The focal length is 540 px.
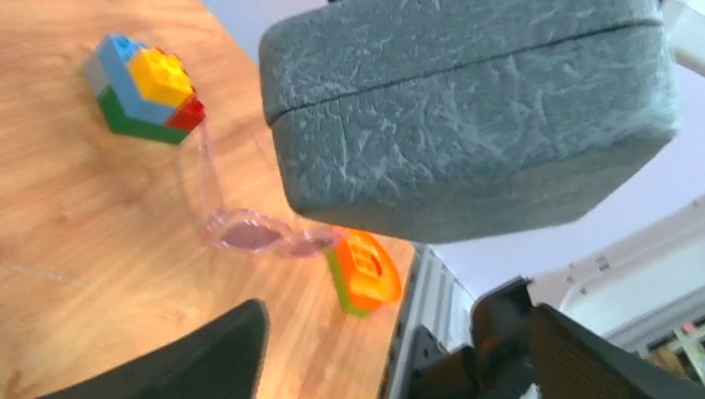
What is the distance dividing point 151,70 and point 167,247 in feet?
0.409

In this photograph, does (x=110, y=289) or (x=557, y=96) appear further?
(x=110, y=289)

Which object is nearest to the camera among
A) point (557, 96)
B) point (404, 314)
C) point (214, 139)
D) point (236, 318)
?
point (557, 96)

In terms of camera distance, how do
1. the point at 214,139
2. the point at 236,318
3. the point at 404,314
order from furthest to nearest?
the point at 404,314 → the point at 214,139 → the point at 236,318

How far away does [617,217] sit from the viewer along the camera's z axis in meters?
0.711

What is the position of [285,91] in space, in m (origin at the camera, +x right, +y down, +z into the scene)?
(-0.010, -0.016, 0.085)

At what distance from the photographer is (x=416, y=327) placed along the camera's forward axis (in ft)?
1.941

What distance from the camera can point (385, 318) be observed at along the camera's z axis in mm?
555

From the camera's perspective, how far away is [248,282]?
424mm

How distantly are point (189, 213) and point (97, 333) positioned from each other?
0.459 ft

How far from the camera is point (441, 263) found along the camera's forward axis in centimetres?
79.7

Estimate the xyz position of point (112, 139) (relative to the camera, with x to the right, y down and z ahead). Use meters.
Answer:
(-0.173, -0.043, 0.409)

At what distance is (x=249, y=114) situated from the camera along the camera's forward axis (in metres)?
0.607

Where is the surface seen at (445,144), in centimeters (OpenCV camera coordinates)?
(1.3, -0.8, 7.6)

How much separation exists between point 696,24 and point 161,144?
0.386 meters

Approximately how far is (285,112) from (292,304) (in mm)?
381

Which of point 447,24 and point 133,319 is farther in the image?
point 133,319

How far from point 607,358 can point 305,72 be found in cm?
7.4

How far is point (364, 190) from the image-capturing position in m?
0.081

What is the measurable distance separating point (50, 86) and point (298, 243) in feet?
0.703

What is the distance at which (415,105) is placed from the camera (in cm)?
7.8

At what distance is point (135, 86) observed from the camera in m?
0.402

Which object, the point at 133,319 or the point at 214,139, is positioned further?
the point at 214,139
